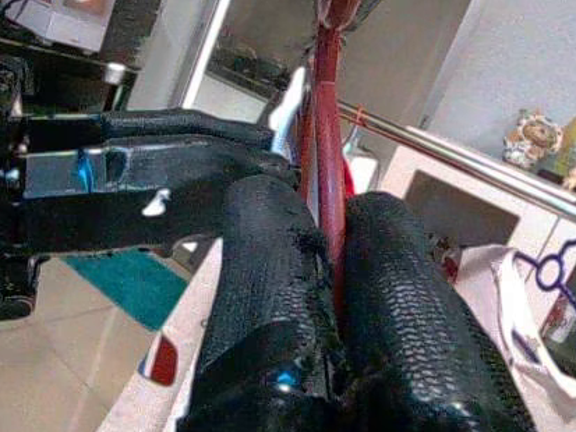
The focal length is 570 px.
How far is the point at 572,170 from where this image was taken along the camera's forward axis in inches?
45.26

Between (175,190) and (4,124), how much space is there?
45 millimetres

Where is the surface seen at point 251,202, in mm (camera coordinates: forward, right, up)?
(85, -5, 2)

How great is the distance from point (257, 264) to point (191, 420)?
0.02 meters

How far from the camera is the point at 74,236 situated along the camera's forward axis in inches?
5.92

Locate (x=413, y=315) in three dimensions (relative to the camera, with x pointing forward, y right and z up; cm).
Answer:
(6.4, 1.4, -1.1)

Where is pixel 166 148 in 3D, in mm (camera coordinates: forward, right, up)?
(150, -33, 18)

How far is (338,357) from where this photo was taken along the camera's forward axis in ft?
0.21

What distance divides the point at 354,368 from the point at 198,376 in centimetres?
1.7

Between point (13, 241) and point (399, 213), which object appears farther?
point (13, 241)

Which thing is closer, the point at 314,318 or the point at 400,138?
the point at 314,318

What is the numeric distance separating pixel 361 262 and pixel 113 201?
9.4cm

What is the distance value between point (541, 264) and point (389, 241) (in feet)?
2.23

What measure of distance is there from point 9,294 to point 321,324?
12.3cm

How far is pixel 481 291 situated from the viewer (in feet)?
2.45

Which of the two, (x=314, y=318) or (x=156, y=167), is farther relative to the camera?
(x=156, y=167)

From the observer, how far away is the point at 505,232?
1059 mm

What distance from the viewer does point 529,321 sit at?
2.246ft

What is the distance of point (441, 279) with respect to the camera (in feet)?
0.23

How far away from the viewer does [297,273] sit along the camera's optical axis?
0.226 ft

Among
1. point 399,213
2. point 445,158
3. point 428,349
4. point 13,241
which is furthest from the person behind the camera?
point 445,158

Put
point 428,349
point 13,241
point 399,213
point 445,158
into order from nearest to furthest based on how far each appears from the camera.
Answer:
point 428,349 → point 399,213 → point 13,241 → point 445,158

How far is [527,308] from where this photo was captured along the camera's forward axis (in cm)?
69.5
